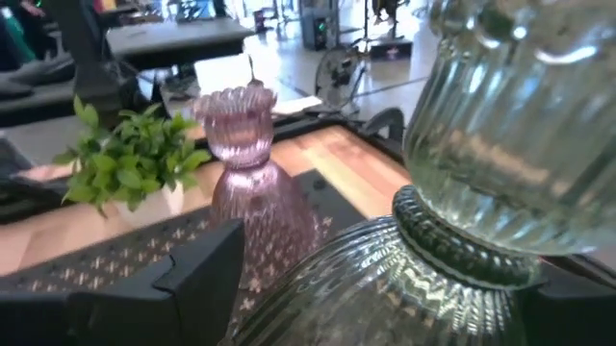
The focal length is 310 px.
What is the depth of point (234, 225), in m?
0.092
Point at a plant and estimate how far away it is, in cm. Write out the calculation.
Location: (138, 158)
Edge pixels: (64, 153), (198, 164)
Span in pixels = √((198 - 64)² + (164 - 153)²) = 134 px
True span ≈ 14.7 cm
Depth = focal length · true span / span in pixels = 310 · 14.7 / 134 = 34.0 cm
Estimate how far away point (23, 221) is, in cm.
44.9
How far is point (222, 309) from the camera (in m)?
0.082
